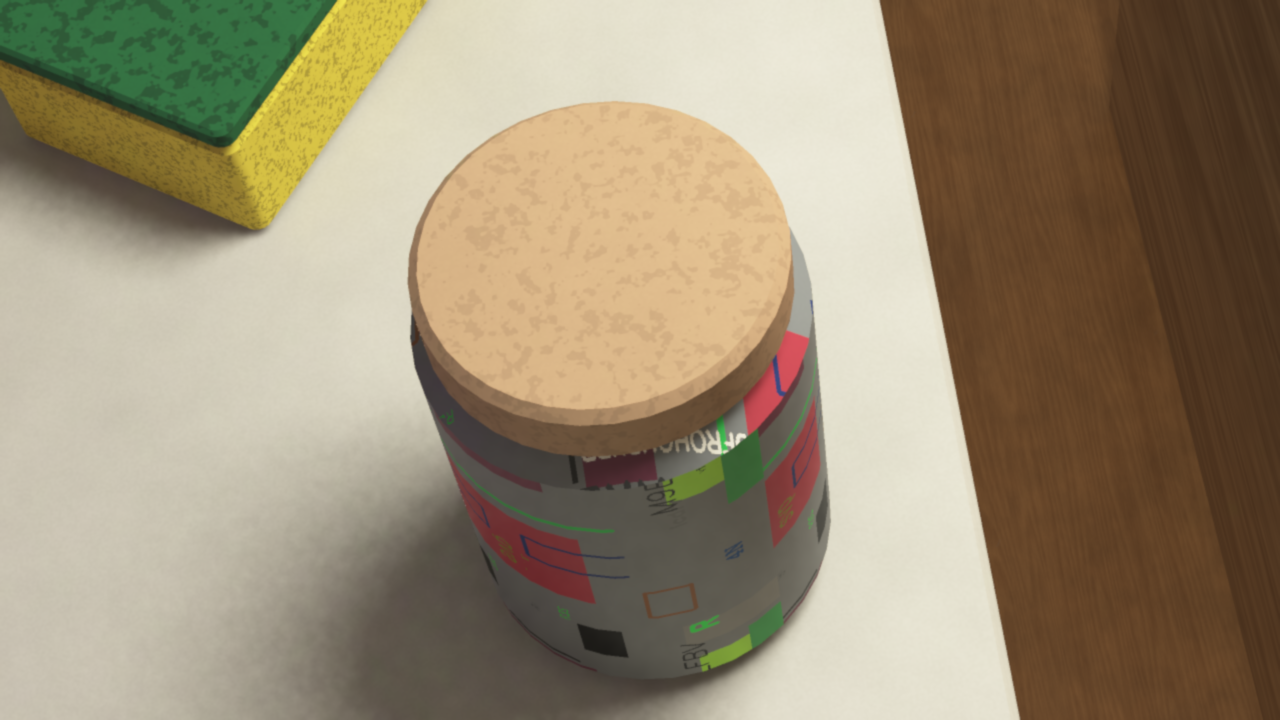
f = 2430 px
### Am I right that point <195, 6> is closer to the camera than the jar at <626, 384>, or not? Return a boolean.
False

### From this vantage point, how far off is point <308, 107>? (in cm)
56.2 cm.

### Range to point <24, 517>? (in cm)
53.5 cm.

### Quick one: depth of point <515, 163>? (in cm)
43.5 cm.

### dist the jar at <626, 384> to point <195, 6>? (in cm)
19.4 cm.

